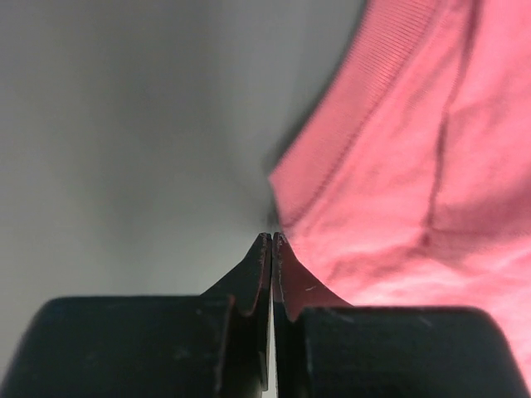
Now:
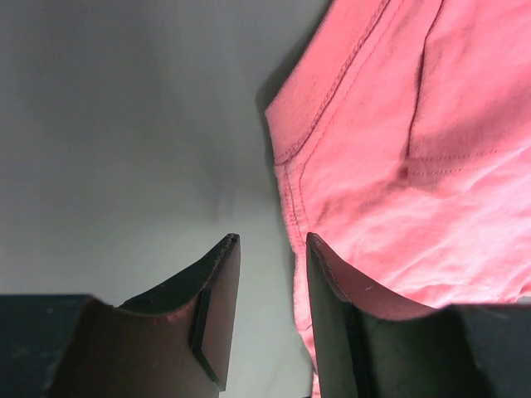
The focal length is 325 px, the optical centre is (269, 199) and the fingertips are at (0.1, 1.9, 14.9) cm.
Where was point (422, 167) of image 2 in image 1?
[443, 239]
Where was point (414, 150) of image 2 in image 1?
[436, 219]
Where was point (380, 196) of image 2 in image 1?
[398, 262]
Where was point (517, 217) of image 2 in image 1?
out of view
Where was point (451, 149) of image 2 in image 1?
[478, 224]
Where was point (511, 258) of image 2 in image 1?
out of view
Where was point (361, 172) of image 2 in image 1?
[376, 237]
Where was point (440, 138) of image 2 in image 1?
[466, 210]
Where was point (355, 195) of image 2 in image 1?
[370, 258]
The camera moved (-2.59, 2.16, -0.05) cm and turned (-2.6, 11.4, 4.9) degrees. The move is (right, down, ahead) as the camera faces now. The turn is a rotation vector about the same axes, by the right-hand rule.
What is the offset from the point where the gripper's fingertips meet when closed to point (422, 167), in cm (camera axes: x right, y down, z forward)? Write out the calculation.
Match in image 1: (443, 239)
Lens distortion: small
Corrected for the turn = (443, 239) rotated by (2.6, -11.4, -4.9) degrees = (368, 210)
Disparity in x = 368 − 422 = -54 px
Pixels from centre = 368 − 269 = 99 px
Depth = (focal length × move right − pixels from centre × move ahead) ÷ disparity = (325 × (-2.59) − 99 × (-0.05)) ÷ (-54) = (-841.75 − (-4.95)) ÷ (-54) = -836.8 ÷ (-54) = 15.5 cm
Right of the camera = (x − centre x) × depth ÷ focal length = (422 − 269) × 15.5 ÷ 325 = 7.3 cm
Down from the camera = (y − centre y) × depth ÷ focal length = (167 − 199) × 15.5 ÷ 325 = -1.5 cm
Offset = (right, down, depth) − fingertips = (7.3, -1.5, 15.5) − (0.1, 1.9, 14.9) = (7.2, -3.4, 0.6) cm
Between the fingers? no
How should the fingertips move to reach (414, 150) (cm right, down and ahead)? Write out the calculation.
Match in image 1: (436, 219)
Lens distortion: small
Corrected for the turn = (436, 219) rotated by (2.6, -11.4, -4.9) degrees = (361, 193)
Disparity in x = 361 − 414 = -53 px
Pixels from centre = 361 − 269 = 92 px
Depth = (focal length × move right − pixels from centre × move ahead) ÷ disparity = (325 × (-2.59) − 92 × (-0.05)) ÷ (-53) = (-841.75 − (-4.6)) ÷ (-53) = -837.15 ÷ (-53) = 15.8 cm
Right of the camera = (x − centre x) × depth ÷ focal length = (414 − 269) × 15.8 ÷ 325 = 7.0 cm
Down from the camera = (y − centre y) × depth ÷ focal length = (150 − 199) × 15.8 ÷ 325 = -2.4 cm
Offset = (right, down, depth) − fingertips = (7.0, -2.4, 15.8) − (0.1, 1.9, 14.9) = (6.9, -4.3, 0.9) cm
Between the fingers? no
